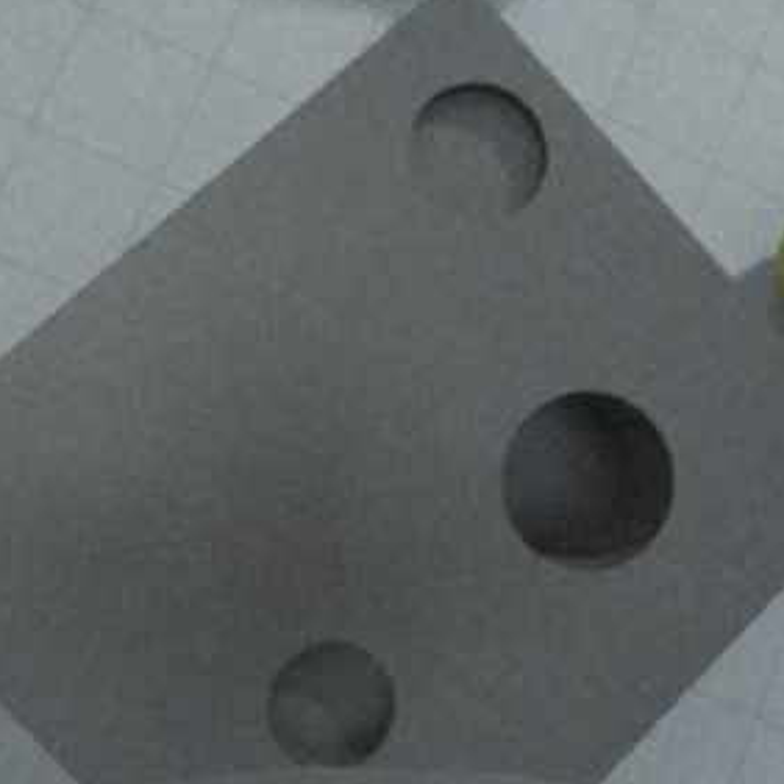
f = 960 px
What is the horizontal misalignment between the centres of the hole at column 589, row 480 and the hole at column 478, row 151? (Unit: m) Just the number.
0.063

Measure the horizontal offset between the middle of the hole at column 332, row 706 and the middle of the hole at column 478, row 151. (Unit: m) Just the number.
0.102

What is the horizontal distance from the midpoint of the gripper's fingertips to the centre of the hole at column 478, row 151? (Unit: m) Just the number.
0.072

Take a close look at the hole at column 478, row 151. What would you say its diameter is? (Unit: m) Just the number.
0.026

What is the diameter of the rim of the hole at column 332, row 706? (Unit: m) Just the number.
0.022

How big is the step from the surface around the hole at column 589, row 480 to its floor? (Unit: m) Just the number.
0.030

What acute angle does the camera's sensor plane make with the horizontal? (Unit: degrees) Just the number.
6

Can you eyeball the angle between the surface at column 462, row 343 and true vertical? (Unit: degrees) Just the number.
90

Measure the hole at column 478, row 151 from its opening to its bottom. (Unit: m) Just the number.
0.005

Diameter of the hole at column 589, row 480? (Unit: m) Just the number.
0.033

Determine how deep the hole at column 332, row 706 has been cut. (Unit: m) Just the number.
0.008

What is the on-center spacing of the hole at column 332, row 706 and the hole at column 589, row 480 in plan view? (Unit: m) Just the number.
0.060

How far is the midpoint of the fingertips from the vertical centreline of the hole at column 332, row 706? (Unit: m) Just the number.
0.029

